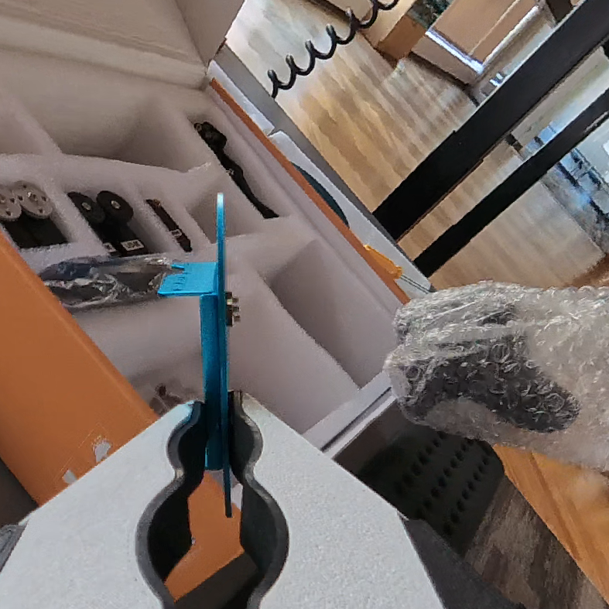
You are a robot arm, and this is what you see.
Which has the lower depth value, the bubble wrap at 525,354 or the thin blue metal plate at 213,337?
Answer:
the thin blue metal plate
Tell me which of the spot at pixel 234,583 and the spot at pixel 258,154 is more distant from the lens.
Answer:
the spot at pixel 258,154
Say the depth of the spot at pixel 307,512. [inches]
Answer:
about 3.7 inches
Is the spot at pixel 145,214 farther from the camera than the spot at pixel 331,486? Answer yes or no.
Answer:
yes
Depth of the spot at pixel 128,358 from the viewer? [inches]
Answer:
about 11.3 inches
Estimate the real-world distance between the thin blue metal plate at 213,337 and the spot at pixel 145,214. [inches]
Answer:
about 9.5 inches
